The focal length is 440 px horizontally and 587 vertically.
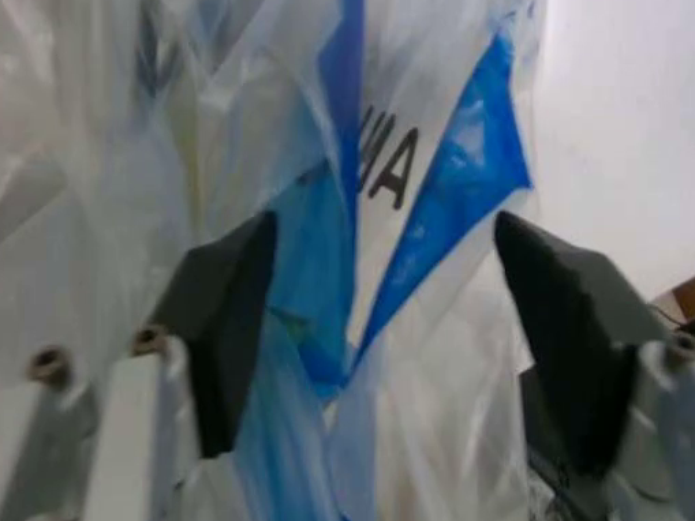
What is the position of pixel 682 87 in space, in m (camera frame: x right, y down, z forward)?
(0.226, -0.087, 0.293)

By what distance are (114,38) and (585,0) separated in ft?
0.78

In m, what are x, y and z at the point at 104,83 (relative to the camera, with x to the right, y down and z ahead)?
(-0.106, -0.058, 0.193)

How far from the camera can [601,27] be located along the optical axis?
25.3cm

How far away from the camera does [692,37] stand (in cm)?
26.6

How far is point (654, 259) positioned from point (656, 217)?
0.224 feet

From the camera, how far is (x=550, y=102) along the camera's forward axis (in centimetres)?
28.7

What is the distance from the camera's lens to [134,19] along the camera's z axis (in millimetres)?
182

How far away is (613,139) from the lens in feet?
1.04

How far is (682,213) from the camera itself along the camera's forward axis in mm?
396

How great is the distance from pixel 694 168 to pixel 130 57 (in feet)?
1.34

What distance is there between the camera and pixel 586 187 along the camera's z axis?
0.35 metres

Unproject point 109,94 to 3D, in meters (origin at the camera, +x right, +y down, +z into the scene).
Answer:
(-0.105, -0.055, 0.194)

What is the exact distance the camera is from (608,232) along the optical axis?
0.40 meters

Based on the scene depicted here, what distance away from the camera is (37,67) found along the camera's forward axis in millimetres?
187

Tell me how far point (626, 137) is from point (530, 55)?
0.12m
